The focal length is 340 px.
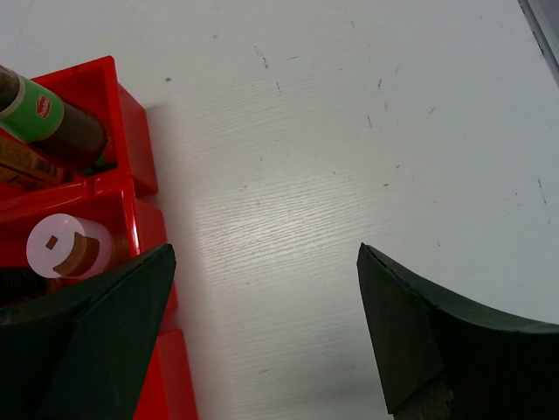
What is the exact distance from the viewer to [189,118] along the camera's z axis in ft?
1.230

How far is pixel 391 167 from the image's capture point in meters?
0.340

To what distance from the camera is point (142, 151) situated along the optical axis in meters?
0.340

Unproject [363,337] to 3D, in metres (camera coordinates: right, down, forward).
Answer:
(0.076, 0.110, 0.309)

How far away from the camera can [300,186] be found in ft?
1.133

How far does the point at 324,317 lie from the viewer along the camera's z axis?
1.038 ft

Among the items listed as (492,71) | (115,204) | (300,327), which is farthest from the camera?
(492,71)

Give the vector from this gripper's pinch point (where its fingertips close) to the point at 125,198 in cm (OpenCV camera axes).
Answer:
(-11.9, -3.0, 12.8)

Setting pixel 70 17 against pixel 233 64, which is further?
pixel 70 17

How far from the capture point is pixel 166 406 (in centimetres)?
24.4

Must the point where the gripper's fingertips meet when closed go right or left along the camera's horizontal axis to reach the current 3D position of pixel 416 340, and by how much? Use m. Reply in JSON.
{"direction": "right", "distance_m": 0.041}

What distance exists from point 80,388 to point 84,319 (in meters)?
0.016

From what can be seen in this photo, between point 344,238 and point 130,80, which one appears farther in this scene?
point 130,80

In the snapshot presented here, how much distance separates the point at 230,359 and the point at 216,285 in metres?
0.069

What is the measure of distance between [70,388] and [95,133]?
0.804 feet

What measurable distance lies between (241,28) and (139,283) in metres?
0.365

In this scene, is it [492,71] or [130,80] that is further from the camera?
[130,80]

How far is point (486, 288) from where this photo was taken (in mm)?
305

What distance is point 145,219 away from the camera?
29.5cm

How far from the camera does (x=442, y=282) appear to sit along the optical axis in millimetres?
311

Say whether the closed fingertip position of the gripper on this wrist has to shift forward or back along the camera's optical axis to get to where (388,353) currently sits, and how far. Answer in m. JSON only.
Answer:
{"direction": "back", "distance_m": 0.040}

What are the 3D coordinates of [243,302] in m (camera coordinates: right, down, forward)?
(-0.035, 0.083, 0.328)

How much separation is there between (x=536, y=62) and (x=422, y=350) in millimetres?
396

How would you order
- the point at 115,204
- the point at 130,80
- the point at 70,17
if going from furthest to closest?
the point at 70,17 → the point at 130,80 → the point at 115,204

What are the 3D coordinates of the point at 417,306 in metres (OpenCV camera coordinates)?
(0.035, 0.023, 0.087)

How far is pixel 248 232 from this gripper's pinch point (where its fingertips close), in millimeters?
194

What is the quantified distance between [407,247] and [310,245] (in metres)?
0.091
